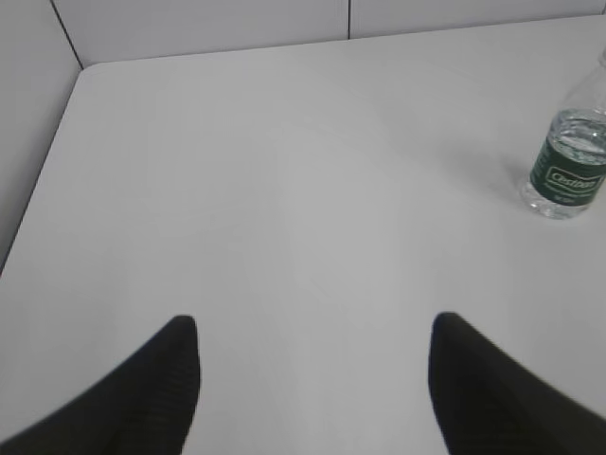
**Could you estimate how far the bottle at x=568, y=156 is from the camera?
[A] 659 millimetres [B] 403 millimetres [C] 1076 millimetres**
B

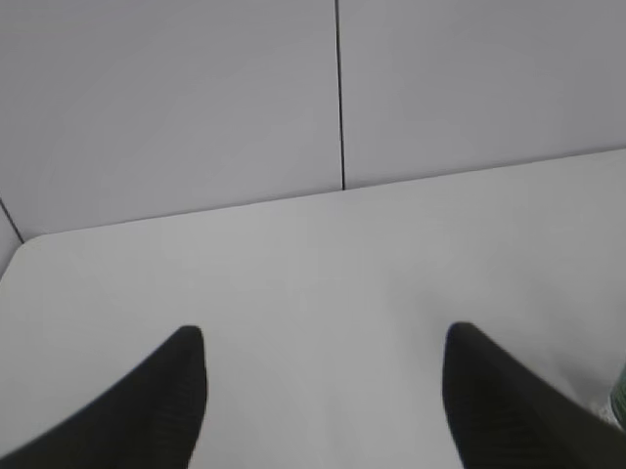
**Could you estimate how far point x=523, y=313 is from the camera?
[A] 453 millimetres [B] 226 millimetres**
A

